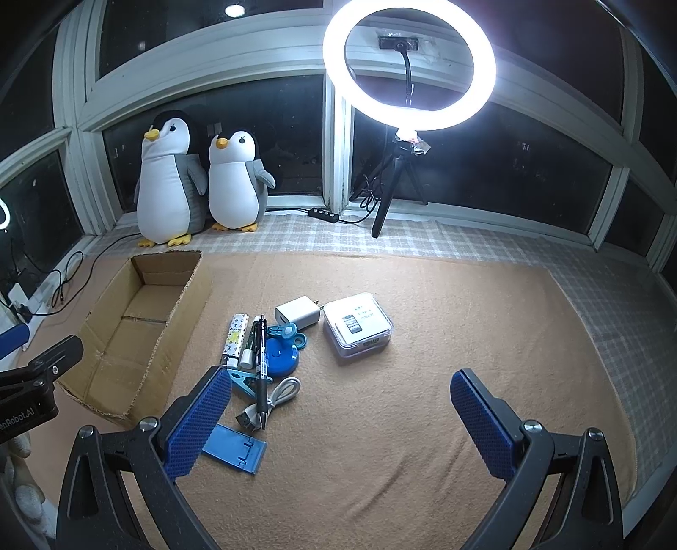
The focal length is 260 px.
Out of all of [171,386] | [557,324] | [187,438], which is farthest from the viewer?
[557,324]

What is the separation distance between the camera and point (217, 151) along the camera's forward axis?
0.404 meters

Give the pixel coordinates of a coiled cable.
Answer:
(270, 400)

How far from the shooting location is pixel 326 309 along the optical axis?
0.323 meters

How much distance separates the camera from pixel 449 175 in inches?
20.97

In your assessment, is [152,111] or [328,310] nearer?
[328,310]

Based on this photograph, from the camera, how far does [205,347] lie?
0.990 feet

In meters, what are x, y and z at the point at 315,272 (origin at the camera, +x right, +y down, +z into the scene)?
(-0.039, -0.034, 0.415)

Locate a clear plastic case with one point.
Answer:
[358,330]

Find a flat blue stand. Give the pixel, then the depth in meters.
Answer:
[234,449], 0.211 meters

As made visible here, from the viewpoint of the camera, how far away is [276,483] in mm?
193

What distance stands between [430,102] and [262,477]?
0.643 meters

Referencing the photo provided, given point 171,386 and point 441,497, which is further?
point 171,386

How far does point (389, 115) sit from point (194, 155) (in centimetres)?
40.3

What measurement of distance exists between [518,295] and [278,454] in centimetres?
44.0

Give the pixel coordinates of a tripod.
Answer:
(406, 68)

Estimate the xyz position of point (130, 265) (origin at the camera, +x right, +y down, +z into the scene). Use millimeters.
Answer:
(-359, -49, 340)

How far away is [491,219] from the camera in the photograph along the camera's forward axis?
582 millimetres

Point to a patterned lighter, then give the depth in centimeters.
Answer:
[234,339], 30.4 centimeters

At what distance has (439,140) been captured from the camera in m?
0.476

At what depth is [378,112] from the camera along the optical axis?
0.359 m

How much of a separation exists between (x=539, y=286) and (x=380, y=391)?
15.35 inches

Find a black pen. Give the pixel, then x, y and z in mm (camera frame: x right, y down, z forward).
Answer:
[260, 368], at (-84, 79, 259)
